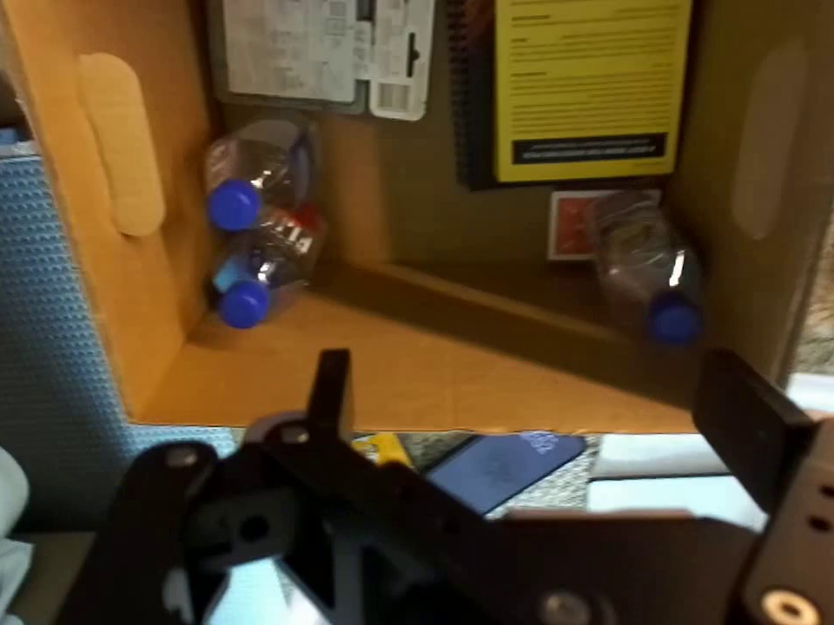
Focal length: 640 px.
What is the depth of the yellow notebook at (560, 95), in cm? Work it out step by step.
Actual size ≈ 18.2 cm
Opposite edges: (450, 95), (685, 95)
Size in the image = 685 - 450 = 235 px
Distance = focal length * actual size / size in the image = 640 * 18.2 / 235 = 49.6 cm
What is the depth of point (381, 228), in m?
0.59
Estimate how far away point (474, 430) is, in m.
0.38
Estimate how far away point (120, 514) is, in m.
0.09
